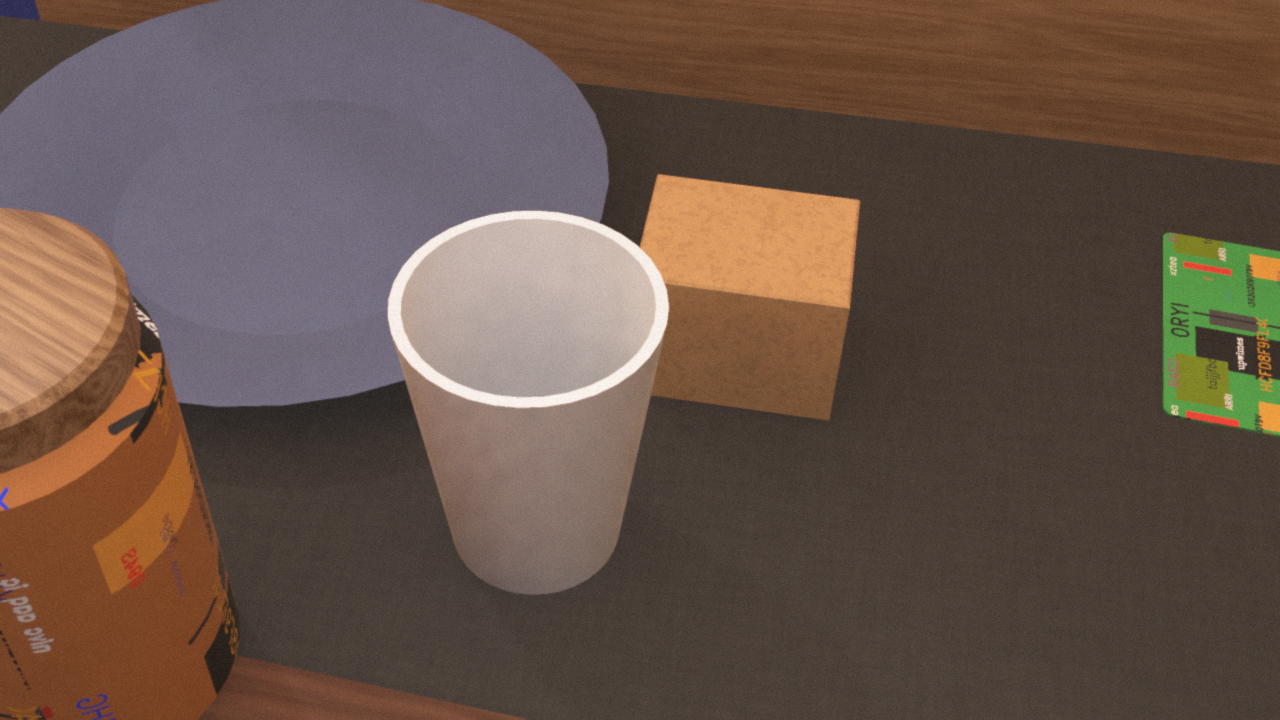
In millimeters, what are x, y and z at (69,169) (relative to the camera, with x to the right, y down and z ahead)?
(-192, -64, 505)

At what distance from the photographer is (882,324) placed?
0.482 meters

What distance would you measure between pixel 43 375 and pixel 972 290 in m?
0.307

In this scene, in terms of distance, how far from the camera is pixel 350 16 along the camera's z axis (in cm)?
56.0

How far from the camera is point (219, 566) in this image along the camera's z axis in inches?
14.31

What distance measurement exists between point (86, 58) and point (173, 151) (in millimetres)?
48

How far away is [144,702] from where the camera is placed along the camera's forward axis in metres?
0.348

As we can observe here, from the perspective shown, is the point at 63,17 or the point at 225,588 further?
the point at 63,17

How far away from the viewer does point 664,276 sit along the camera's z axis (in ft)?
1.387

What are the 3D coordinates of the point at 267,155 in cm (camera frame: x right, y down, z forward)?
(-13.0, -7.1, 52.4)

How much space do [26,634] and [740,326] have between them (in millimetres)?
206

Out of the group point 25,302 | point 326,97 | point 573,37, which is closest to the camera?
point 25,302

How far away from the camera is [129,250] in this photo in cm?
48.9

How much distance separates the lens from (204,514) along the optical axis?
1.145 feet

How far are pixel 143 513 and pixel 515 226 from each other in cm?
11.8

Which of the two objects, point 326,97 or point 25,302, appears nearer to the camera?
point 25,302

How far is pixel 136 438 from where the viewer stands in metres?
0.303

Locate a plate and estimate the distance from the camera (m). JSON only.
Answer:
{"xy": [294, 173], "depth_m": 0.518}
